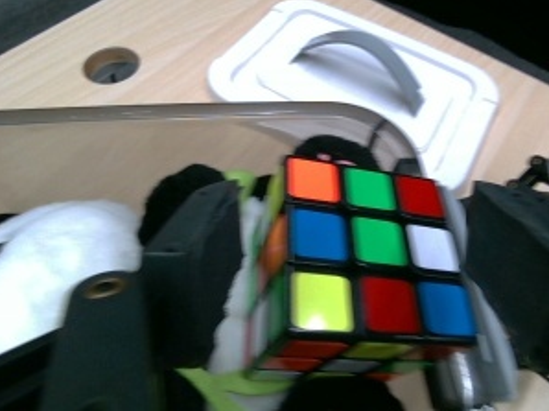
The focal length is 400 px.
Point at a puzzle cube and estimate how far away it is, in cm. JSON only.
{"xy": [362, 314], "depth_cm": 10.8}
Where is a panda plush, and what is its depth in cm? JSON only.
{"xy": [17, 258], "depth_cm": 14.7}
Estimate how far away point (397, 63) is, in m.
0.34
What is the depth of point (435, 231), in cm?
13.5
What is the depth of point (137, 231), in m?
0.18
